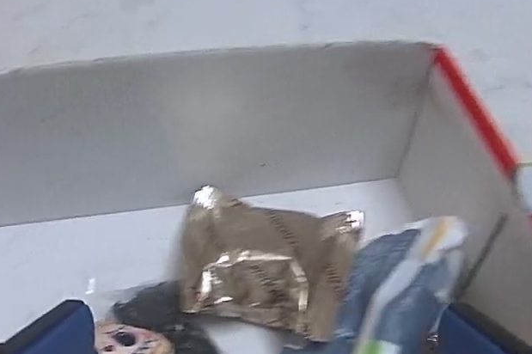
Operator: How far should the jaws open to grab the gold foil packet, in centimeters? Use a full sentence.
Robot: A grasp on the gold foil packet requires a jaw opening of about 6.0 cm.
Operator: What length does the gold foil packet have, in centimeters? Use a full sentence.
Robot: A ruler laid along the gold foil packet would read about 8.9 cm.
